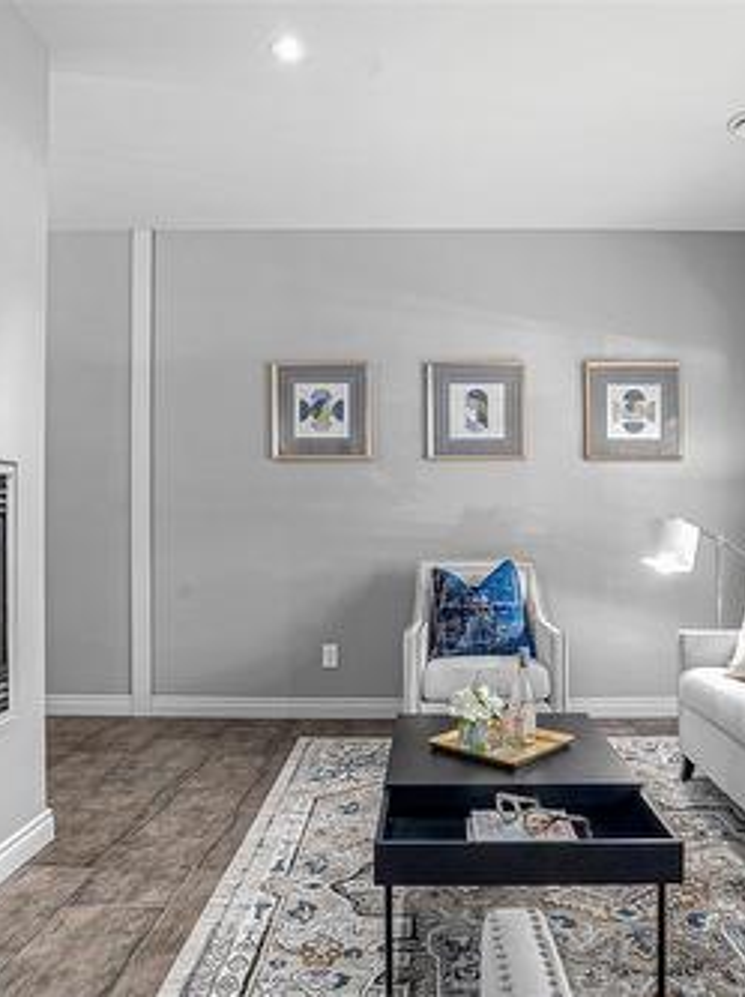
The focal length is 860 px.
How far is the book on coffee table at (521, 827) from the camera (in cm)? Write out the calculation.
Edges: (466, 825), (573, 825)
Actual span ≈ 25.4 cm
Apparent span = 573 − 466 = 107 px
Distance = focal length × actual span ÷ apparent span = 860 × 25.4 ÷ 107 = 204.1 cm
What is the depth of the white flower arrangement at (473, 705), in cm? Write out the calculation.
Edges: (449, 702), (505, 702)
Actual span ≈ 16.9 cm
Apparent span = 505 − 449 = 56 px
Distance = focal length × actual span ÷ apparent span = 860 × 16.9 ÷ 56 = 259.5 cm
